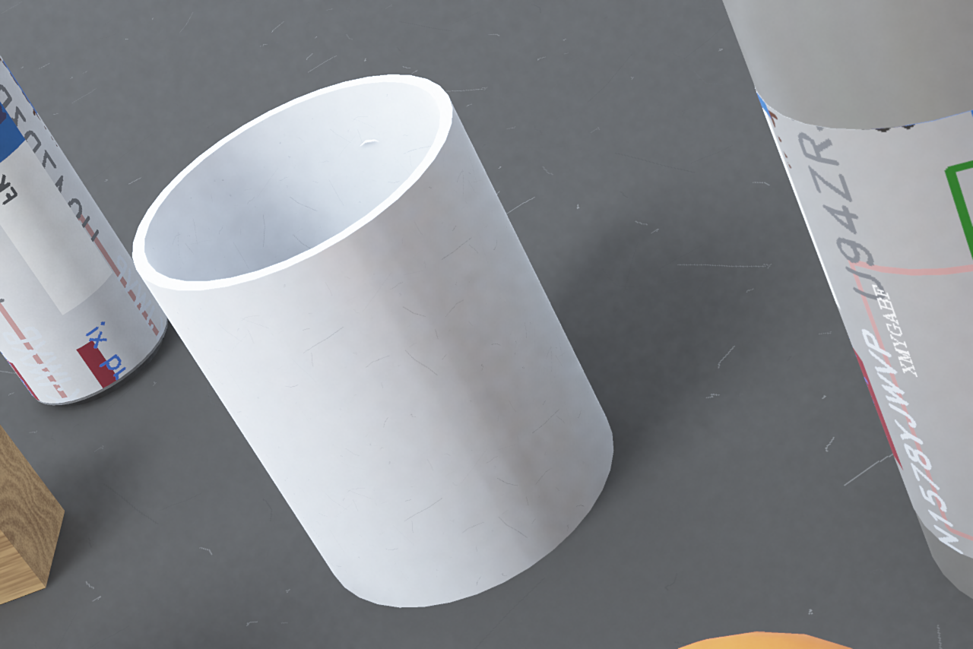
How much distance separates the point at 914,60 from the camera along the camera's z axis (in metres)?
0.27

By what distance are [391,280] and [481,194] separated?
0.115ft

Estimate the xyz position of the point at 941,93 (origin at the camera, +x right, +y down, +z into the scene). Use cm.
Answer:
(7.2, -3.7, 27.3)

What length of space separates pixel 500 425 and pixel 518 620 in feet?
0.15

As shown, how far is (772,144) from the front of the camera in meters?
0.53

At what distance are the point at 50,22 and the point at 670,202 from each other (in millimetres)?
507

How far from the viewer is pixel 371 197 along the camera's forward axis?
0.45m

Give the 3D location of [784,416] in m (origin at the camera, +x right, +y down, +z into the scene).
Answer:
(0.074, 0.023, 0.426)

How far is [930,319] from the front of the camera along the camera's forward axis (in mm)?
304

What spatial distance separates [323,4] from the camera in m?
0.78

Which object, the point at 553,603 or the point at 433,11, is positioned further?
the point at 433,11

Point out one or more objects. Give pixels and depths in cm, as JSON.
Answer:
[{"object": "mug", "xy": [381, 340], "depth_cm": 38.0}]

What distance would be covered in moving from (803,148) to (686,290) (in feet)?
0.62

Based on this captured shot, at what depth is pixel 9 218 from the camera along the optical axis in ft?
1.75

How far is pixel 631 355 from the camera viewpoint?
1.549ft

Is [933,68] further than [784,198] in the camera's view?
No

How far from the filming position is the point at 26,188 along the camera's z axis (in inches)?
21.09

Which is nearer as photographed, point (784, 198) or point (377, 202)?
point (377, 202)
